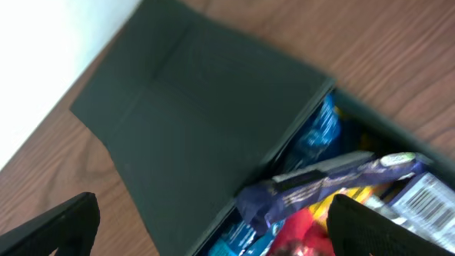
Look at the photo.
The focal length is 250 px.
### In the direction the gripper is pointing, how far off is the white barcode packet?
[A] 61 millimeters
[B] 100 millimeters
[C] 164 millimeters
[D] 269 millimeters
A

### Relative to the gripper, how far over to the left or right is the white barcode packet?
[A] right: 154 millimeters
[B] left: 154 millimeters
A

